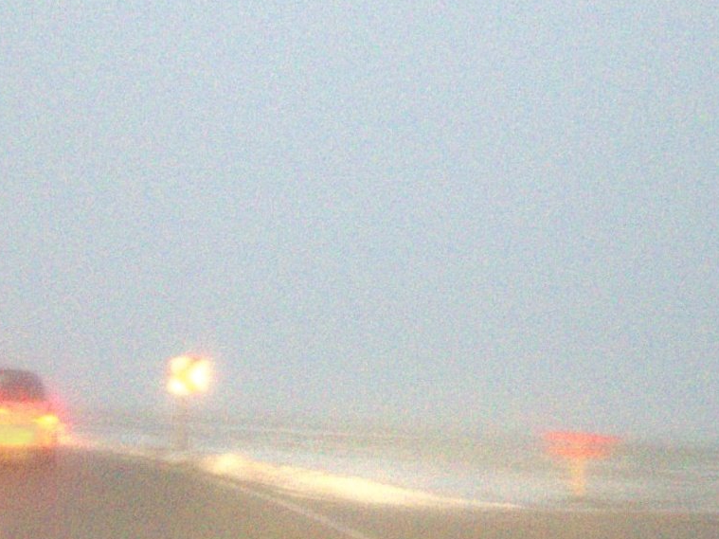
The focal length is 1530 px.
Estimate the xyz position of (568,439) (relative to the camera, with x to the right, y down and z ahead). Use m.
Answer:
(3.03, 2.34, 21.94)

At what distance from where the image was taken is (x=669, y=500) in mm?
23054

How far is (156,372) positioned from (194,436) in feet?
3.85

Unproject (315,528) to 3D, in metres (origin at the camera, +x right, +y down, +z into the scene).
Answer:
(-0.42, 2.41, 14.84)

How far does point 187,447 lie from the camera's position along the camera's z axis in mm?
24884

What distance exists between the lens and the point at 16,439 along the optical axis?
838 inches

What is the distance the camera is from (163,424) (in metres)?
24.9

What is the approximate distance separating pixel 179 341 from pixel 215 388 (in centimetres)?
94

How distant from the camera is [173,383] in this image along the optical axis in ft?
81.9

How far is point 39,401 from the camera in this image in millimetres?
21462

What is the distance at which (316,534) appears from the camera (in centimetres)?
1470

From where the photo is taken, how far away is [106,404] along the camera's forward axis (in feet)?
81.2

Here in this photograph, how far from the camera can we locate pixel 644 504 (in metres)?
21.7

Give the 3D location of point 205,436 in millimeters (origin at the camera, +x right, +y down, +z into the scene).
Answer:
(-2507, 2594, 24837)

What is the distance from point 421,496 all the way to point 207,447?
7.28 meters
